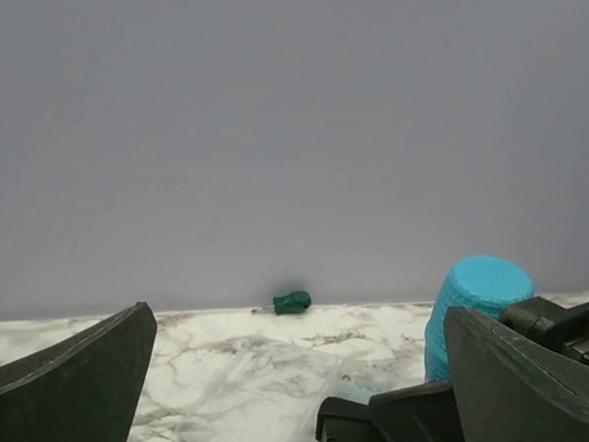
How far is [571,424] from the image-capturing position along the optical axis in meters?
0.071

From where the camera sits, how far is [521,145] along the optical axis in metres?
0.770

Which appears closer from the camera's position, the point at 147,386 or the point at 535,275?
the point at 147,386

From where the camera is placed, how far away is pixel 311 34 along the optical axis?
63.4 centimetres

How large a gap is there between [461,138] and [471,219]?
150 mm

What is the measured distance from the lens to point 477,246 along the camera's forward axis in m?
0.856

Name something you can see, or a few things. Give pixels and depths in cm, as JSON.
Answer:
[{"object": "clip", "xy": [378, 432], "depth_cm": 23.6}]

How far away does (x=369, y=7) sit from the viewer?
631mm

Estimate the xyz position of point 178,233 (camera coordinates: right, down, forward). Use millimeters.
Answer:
(-167, 18, 736)

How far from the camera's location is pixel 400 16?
0.643m

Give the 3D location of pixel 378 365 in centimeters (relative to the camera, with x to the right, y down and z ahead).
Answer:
(12.5, 21.4, 72.8)

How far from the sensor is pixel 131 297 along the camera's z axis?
0.774 metres

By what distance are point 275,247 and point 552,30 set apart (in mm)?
497

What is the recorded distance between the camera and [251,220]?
29.42 inches

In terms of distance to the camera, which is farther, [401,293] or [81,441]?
[401,293]

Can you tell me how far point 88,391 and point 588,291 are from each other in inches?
42.03

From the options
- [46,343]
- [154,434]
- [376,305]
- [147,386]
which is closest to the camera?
[154,434]

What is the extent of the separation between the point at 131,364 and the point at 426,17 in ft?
2.069
